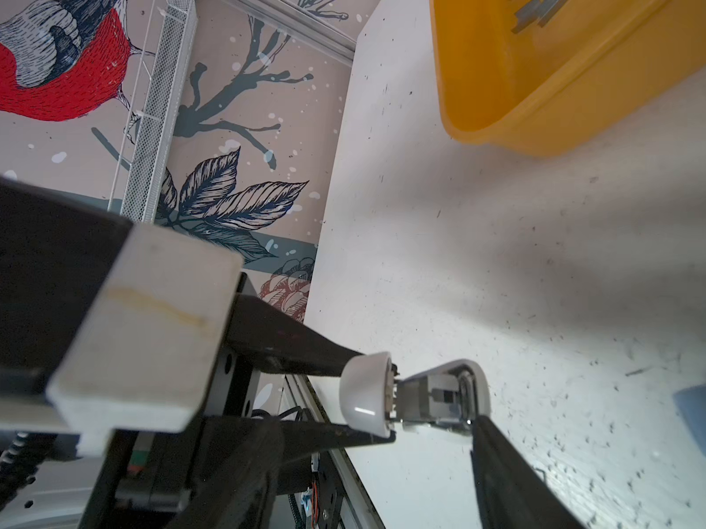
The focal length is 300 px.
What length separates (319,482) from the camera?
41.8cm

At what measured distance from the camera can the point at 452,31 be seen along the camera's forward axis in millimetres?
219

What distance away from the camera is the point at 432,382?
0.103 meters

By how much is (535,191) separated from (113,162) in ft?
2.405

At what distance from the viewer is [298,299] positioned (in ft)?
2.482

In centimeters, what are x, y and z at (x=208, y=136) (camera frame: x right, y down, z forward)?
(-30.7, -25.8, 66.4)

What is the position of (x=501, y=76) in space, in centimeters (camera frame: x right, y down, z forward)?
(11.6, -13.7, 22.0)

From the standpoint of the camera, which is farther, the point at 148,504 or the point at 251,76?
the point at 251,76

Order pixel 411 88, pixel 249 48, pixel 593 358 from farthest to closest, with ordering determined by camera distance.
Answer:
1. pixel 249 48
2. pixel 411 88
3. pixel 593 358

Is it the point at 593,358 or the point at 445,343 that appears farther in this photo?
the point at 445,343

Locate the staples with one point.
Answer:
[536,13]

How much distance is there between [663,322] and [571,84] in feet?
0.346

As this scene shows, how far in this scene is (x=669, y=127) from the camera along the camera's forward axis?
128 millimetres

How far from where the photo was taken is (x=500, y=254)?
0.683 ft

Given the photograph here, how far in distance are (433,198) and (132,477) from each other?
27.9 centimetres

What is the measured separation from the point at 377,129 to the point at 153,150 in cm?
45.8

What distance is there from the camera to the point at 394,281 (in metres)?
0.344

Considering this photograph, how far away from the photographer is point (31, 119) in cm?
56.9
